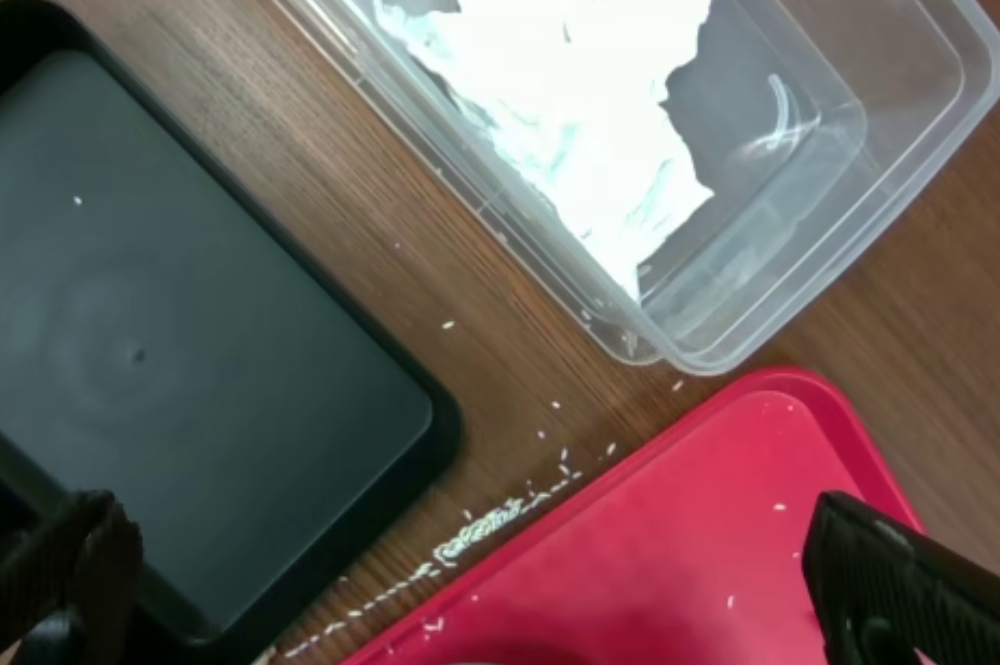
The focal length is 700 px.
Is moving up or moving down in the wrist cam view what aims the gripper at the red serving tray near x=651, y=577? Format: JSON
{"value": "down"}
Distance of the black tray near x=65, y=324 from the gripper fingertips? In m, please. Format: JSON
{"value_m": 0.291}
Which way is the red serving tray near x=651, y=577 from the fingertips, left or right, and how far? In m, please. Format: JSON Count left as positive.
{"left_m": -0.093}
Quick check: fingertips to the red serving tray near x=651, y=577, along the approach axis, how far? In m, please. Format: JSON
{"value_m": 0.187}
